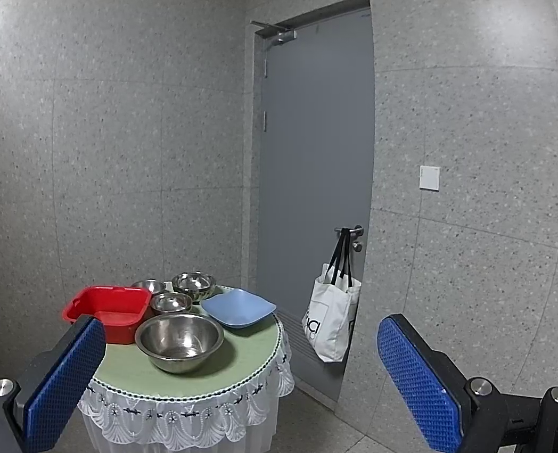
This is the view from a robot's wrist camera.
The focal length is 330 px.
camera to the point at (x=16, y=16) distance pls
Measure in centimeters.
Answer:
Close to 99 centimeters.
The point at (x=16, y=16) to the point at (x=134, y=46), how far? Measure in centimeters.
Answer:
It comes to 73 centimeters.
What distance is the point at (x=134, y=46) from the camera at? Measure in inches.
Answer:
58 inches, roughly.
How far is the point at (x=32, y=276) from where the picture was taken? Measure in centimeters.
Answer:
It's roughly 136 centimeters from the lens.
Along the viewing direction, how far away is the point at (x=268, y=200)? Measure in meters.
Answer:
Close to 2.10 meters.
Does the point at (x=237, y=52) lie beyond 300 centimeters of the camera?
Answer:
no
